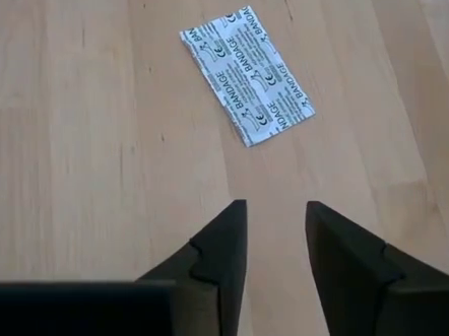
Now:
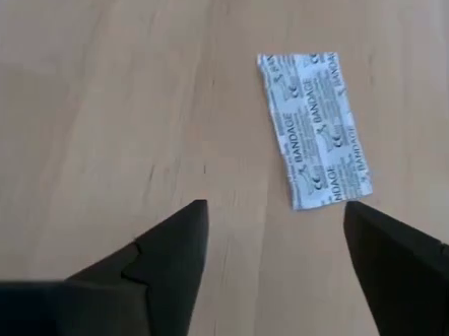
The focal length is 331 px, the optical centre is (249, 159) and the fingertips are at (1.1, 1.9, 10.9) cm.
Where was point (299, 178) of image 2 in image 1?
[243, 120]
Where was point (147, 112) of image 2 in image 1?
[102, 109]
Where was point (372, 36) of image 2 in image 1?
out of view
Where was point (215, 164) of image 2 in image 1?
[171, 132]
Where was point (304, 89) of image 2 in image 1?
[230, 47]
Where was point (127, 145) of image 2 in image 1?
[95, 140]
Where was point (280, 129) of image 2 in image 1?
[217, 86]
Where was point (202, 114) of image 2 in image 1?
[147, 95]
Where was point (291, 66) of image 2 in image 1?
[212, 31]
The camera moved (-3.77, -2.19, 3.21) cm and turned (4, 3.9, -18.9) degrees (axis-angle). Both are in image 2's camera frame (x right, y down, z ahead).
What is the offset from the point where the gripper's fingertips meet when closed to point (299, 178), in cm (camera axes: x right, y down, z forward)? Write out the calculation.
Same point in image 1: (243, 120)
Lens distortion: small
With the camera's turn undone = (243, 120) rotated by (-4, -3.9, 18.9) degrees = (230, 139)
Parallax in x = 230 - 299 = -69 px
Pixels from centre = 230 - 249 = -19 px
Depth = (focal length * move right - pixels from centre * move ahead) / parallax = (331 * (-3.77) - (-19) * 3.21) / (-69) = (-1247.87 - (-60.99)) / (-69) = -1186.88 / (-69) = 17.2 cm
Right of the camera = (x - centre x) * depth / focal length = (299 - 249) * 17.2 / 331 = 2.6 cm
Down from the camera = (y - centre y) * depth / focal length = (178 - 159) * 17.2 / 331 = 1.0 cm
From the fingertips = (right, down, depth) - fingertips = (2.6, 1.0, 17.2) - (1.1, 1.9, 10.9) = (1.5, -0.9, 6.3) cm
Between the fingers? no
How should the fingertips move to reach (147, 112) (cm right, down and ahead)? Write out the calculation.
Same point in image 1: (102, 109)
Lens distortion: small
With the camera's turn undone = (102, 109) rotated by (-4, -3.9, 18.9) degrees = (98, 82)
Parallax in x = 98 - 147 = -49 px
Pixels from centre = 98 - 249 = -151 px
Depth = (focal length * move right - pixels from centre * move ahead) / parallax = (331 * (-3.77) - (-151) * 3.21) / (-49) = (-1247.87 - (-484.71)) / (-49) = -763.16 / (-49) = 15.6 cm
Right of the camera = (x - centre x) * depth / focal length = (147 - 249) * 15.6 / 331 = -4.8 cm
Down from the camera = (y - centre y) * depth / focal length = (112 - 159) * 15.6 / 331 = -2.2 cm
From the fingertips = (right, down, depth) - fingertips = (-4.8, -2.2, 15.6) - (1.1, 1.9, 10.9) = (-5.9, -4.1, 4.7) cm
Between the fingers? no
